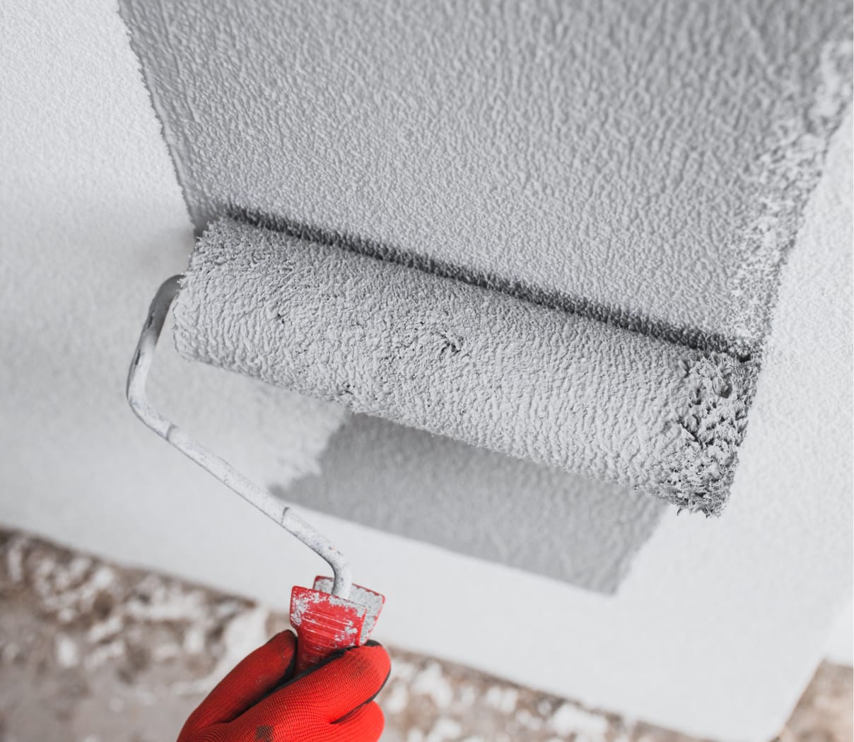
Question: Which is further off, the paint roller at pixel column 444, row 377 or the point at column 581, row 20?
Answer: paint roller at pixel column 444, row 377

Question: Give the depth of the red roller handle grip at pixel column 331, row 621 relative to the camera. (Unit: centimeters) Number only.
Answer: 48.4

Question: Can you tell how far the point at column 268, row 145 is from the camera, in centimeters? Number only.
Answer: 44.8

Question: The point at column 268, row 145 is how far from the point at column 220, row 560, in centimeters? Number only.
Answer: 34.9

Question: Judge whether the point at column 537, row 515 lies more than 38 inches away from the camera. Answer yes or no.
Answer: No

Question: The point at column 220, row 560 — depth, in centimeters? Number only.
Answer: 71.5

